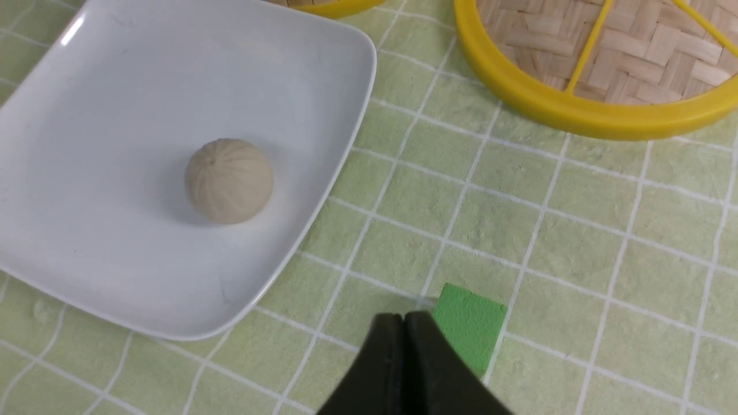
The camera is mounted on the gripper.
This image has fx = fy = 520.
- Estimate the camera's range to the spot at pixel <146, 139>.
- 36.1 cm
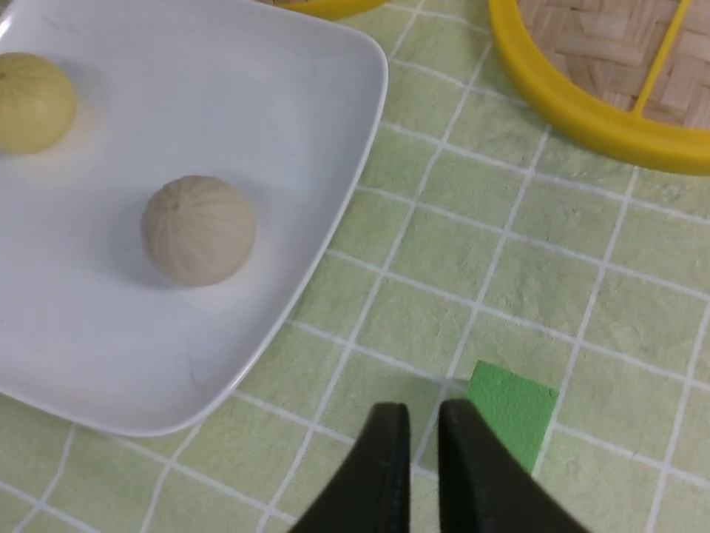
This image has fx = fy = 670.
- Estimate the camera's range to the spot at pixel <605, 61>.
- 33.6 cm
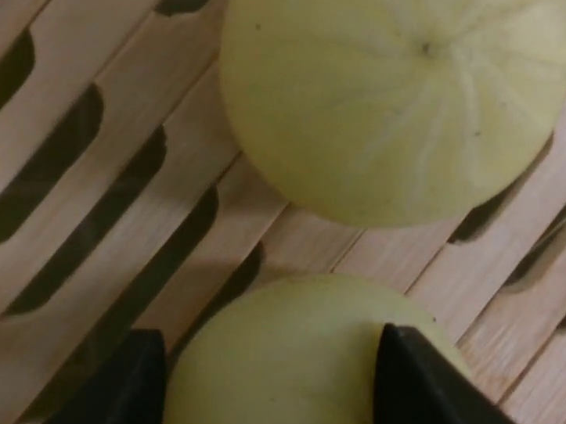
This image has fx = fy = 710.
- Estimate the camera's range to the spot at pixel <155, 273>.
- 12.7 cm
